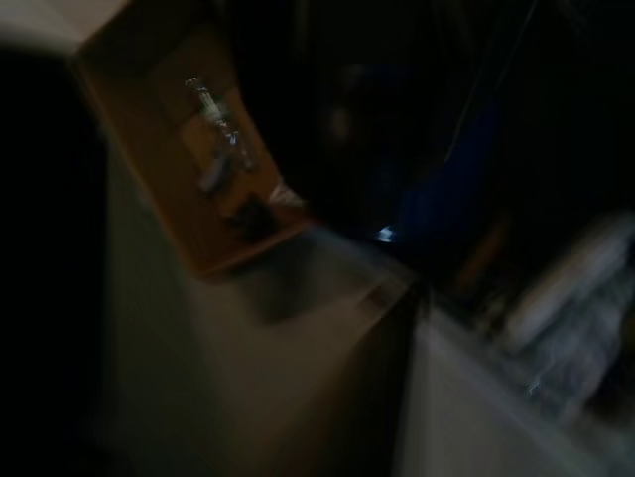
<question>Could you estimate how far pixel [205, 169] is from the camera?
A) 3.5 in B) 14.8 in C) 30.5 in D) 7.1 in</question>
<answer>C) 30.5 in</answer>
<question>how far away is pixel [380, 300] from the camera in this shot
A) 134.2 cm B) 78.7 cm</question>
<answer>B) 78.7 cm</answer>
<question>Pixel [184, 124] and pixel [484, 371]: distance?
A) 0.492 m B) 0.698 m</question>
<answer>B) 0.698 m</answer>
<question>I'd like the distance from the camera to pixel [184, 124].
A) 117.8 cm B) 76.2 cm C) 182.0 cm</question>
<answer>B) 76.2 cm</answer>
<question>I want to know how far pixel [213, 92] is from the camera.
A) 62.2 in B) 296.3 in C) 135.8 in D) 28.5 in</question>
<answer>D) 28.5 in</answer>
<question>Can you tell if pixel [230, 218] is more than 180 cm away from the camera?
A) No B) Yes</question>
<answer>A) No</answer>
